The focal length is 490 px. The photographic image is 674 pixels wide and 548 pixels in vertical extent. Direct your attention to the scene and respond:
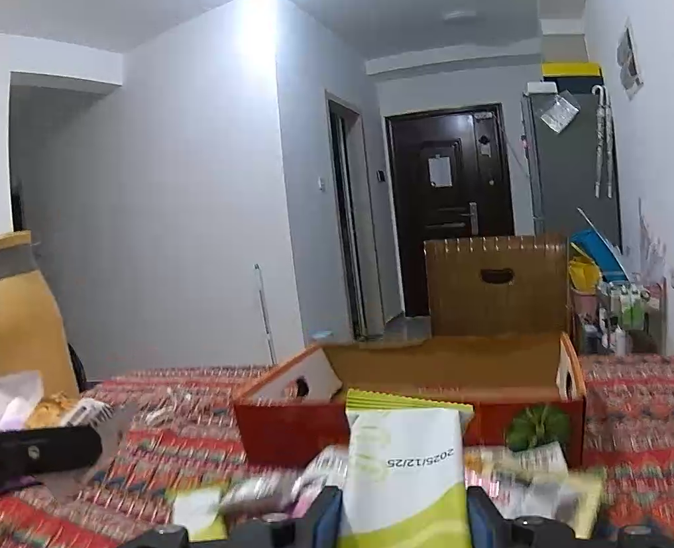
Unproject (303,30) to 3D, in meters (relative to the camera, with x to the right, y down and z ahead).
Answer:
(-0.295, -1.811, 3.318)

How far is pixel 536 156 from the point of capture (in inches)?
112.12

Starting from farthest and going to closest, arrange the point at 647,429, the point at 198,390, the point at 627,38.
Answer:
the point at 627,38 → the point at 198,390 → the point at 647,429

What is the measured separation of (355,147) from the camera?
4.311 meters

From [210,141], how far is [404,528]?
3275 mm

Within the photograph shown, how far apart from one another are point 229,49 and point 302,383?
9.903 ft

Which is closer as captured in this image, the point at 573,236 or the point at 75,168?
the point at 573,236

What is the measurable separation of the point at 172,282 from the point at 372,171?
2140 millimetres

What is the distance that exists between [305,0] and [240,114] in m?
1.037

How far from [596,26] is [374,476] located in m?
3.321

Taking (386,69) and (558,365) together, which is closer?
(558,365)

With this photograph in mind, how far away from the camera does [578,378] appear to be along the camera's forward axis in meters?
0.380

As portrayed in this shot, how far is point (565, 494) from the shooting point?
11.21 inches

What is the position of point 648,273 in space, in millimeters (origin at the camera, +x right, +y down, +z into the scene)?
(1442, -67, 1992)

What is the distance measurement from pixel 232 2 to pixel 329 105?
116.9 cm

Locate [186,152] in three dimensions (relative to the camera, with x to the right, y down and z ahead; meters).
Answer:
(-1.025, -0.855, 3.199)

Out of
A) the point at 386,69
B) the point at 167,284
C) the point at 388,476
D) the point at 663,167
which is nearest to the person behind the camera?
the point at 388,476

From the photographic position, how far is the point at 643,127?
1.878m

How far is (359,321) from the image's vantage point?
410.1 cm

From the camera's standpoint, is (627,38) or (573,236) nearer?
(627,38)

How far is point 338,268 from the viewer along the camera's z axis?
12.210ft

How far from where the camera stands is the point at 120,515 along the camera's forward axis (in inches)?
15.04

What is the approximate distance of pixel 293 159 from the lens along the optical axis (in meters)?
3.123
